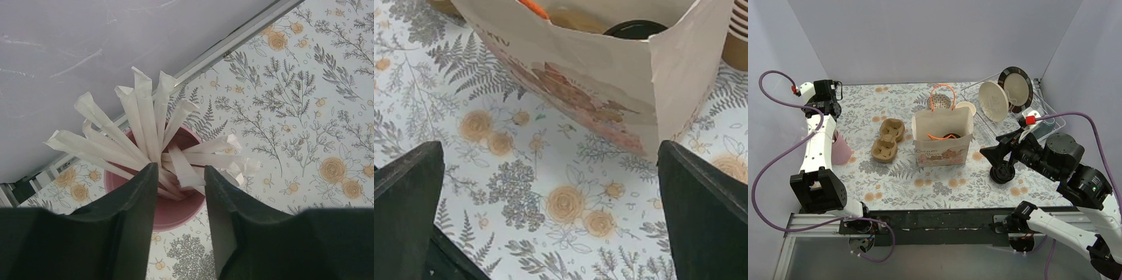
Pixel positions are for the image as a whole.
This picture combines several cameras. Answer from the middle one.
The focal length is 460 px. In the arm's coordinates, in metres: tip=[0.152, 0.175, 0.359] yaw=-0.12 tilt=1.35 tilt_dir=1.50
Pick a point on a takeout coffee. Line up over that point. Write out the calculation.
Takeout coffee: at (635, 28)
Where the gripper would land: (623, 272)
Offset right in the picture: about 0.031 m
Offset up in the picture: about 0.200 m
Picture right, in the arm's axes = (cos(yaw), sin(yaw)) = (cos(-0.12), sin(-0.12)) = (0.993, -0.120)
Picture up, in the arm's axes = (-sin(yaw), cos(yaw)) = (0.120, 0.993)
Move = offset right * picture right + offset up * picture up = 0.031 * (0.993, -0.120) + 0.200 * (0.120, 0.993) = (0.055, 0.195) m
Target = tip + move = (0.152, 0.175) + (0.055, 0.195) = (0.207, 0.370) m
Distance to move = sqrt(0.055^2 + 0.195^2) = 0.203 m
Already lined up (within 0.02 m)? 0.203 >= 0.02, so no
